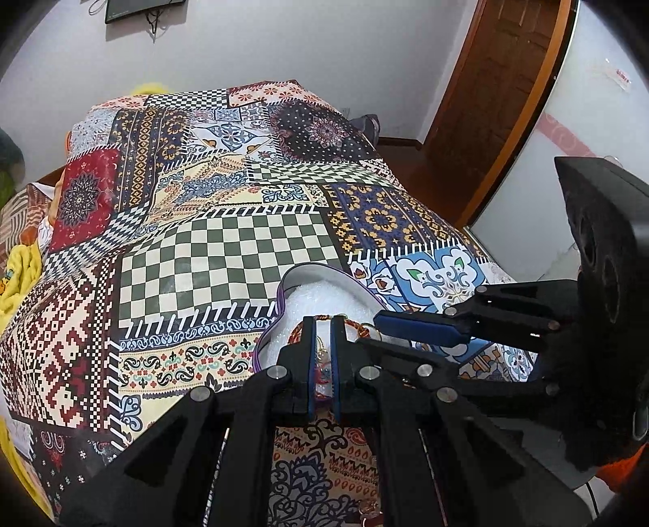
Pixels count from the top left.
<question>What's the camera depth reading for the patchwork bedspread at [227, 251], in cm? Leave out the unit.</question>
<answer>20.4</answer>
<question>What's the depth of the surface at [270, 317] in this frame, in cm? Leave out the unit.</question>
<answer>17.9</answer>
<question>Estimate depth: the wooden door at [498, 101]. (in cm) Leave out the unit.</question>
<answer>114.3</answer>
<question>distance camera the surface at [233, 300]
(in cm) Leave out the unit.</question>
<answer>17.6</answer>
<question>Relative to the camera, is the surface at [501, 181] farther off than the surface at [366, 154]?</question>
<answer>yes</answer>
